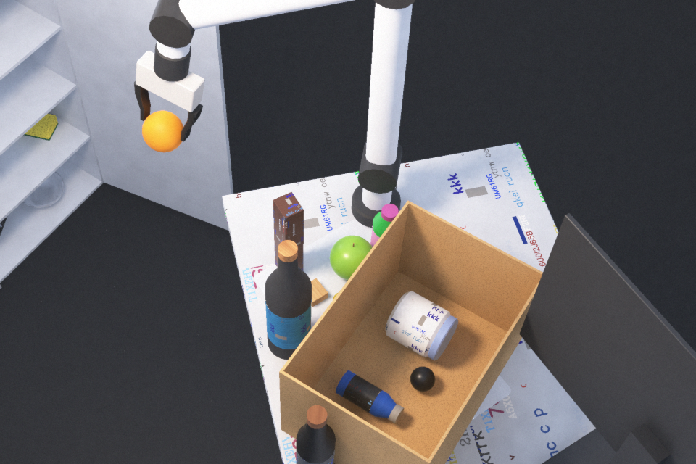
[INFO] measured distance the ball at [423, 378] to the bottle at [287, 303]: 28 cm
[INFO] camera range to point [255, 364]: 279 cm
[INFO] the bottle at [287, 303] depth estimate: 162 cm
[INFO] the ball at [423, 378] z distance from camera: 172 cm
